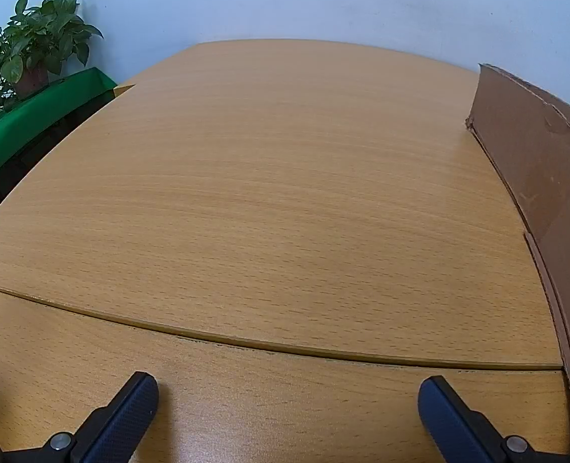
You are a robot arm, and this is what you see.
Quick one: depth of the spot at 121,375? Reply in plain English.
From where the picture was taken, the spot at 121,375 is about 10.3cm away.
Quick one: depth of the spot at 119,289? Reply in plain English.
From where the picture was taken, the spot at 119,289 is about 13.4cm away.
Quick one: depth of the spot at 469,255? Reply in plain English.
From where the picture was taken, the spot at 469,255 is about 15.0cm away.
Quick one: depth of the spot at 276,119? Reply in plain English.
From where the picture was taken, the spot at 276,119 is about 26.6cm away.
